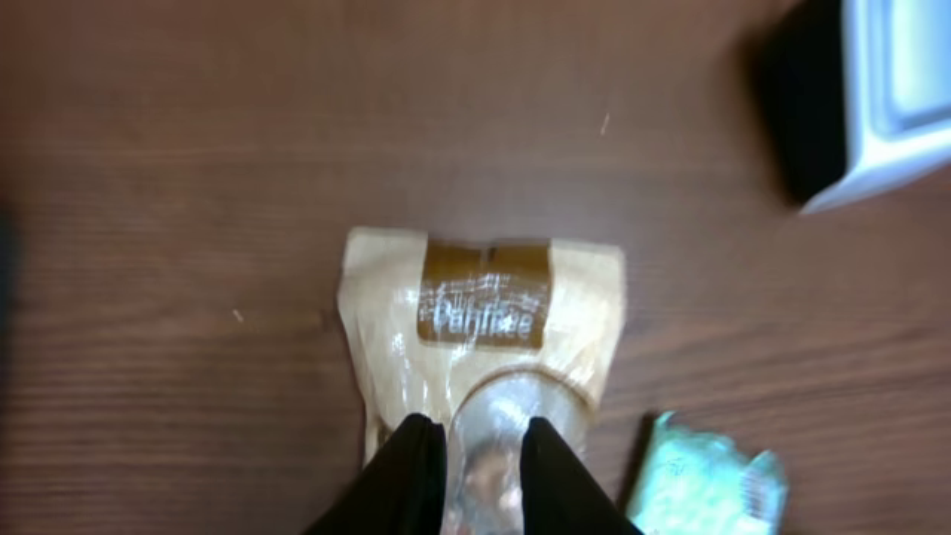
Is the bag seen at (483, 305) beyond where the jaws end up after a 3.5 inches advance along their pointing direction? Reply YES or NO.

YES

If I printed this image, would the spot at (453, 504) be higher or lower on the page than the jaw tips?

lower

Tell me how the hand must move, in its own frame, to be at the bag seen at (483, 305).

right 0.2 inches, down 2.2 inches and forward 5.8 inches

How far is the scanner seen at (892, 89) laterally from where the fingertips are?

right 8.1 inches

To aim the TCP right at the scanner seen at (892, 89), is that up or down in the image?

up

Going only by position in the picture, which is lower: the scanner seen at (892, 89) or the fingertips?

the fingertips

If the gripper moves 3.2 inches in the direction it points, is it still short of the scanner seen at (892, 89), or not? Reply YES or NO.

YES

